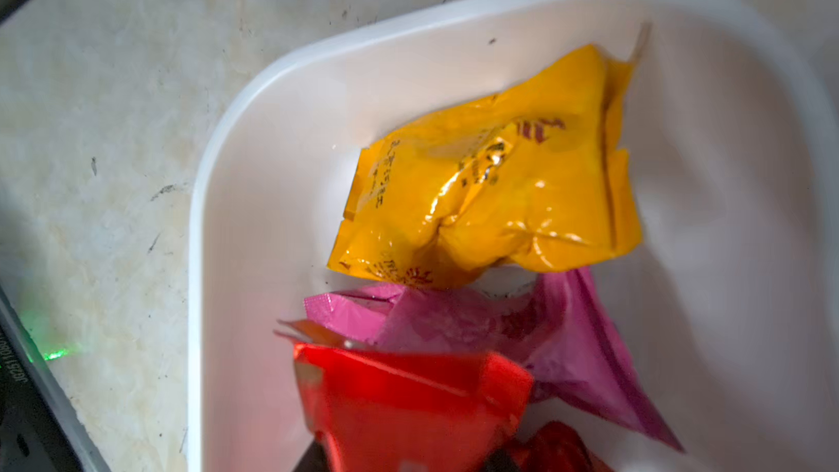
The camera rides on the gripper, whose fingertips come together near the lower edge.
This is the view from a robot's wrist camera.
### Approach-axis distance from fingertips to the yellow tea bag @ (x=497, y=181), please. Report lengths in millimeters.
29 millimeters

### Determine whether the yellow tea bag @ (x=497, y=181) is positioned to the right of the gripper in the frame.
yes

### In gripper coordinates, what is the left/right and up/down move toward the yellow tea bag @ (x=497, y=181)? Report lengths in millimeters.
30 millimeters right and 62 millimeters up

